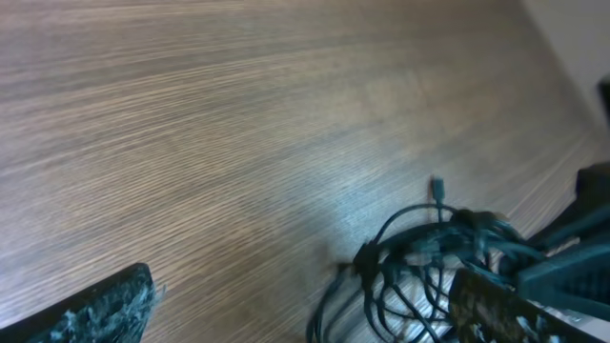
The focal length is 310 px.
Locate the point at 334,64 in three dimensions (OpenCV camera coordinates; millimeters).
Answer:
(31, -118, 335)

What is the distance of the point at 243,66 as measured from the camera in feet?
0.924

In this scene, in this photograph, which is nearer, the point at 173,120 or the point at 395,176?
the point at 173,120

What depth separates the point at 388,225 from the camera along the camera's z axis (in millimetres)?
298

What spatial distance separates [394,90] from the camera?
36.7 centimetres

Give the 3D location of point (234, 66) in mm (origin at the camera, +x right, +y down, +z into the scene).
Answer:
(-64, -96, 277)

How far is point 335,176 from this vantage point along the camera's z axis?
0.947 feet

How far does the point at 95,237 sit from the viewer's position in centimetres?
19.1

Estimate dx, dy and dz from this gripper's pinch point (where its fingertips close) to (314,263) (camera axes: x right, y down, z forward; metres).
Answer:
(0.008, 0.040, 0.156)

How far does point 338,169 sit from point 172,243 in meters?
0.157

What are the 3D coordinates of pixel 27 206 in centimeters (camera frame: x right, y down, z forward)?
(-16.5, 2.0, 18.1)

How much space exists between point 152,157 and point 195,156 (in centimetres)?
3.0

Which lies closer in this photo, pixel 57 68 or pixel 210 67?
pixel 57 68

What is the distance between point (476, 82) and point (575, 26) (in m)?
0.355

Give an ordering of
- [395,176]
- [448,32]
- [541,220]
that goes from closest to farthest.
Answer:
1. [395,176]
2. [541,220]
3. [448,32]

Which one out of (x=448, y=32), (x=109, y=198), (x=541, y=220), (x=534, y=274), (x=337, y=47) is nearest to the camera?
(x=534, y=274)

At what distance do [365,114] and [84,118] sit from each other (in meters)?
0.250

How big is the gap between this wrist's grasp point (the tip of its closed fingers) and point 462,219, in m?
0.105

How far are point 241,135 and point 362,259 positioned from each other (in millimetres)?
149

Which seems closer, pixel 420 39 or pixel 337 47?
pixel 337 47

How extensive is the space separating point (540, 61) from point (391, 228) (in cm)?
55.6

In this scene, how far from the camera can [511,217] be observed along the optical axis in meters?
0.393

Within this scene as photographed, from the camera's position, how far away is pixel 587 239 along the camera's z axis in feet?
0.495

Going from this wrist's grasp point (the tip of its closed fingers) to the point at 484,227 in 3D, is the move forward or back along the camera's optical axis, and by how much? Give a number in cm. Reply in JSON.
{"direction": "forward", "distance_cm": 5.9}

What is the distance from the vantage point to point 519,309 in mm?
68

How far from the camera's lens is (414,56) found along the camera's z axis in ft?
1.340

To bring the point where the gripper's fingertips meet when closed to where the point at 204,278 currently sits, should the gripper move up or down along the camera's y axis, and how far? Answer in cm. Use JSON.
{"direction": "down", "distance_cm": 3.9}
